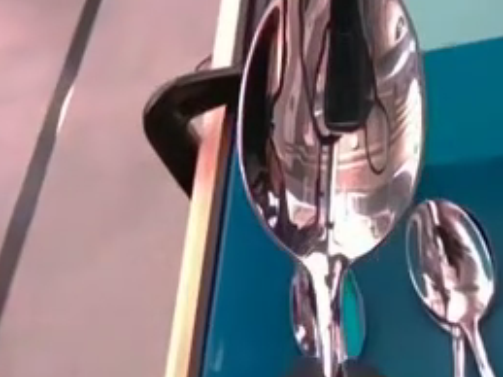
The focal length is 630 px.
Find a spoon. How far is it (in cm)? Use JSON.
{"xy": [333, 86], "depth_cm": 11.2}
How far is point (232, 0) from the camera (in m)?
0.43
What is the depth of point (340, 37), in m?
0.11
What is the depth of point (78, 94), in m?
1.90
